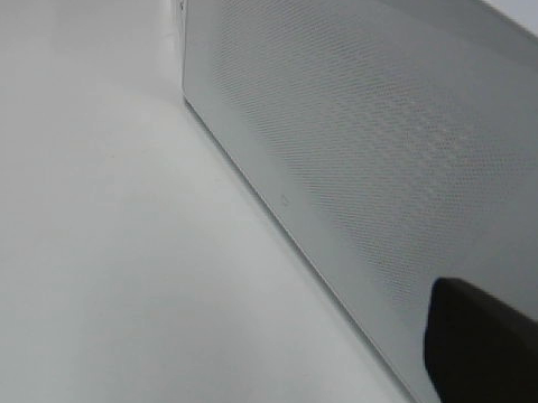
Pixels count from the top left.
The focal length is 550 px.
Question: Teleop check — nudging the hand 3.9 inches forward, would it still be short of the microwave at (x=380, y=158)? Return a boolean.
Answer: True

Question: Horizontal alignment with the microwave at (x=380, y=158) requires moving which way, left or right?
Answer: Right

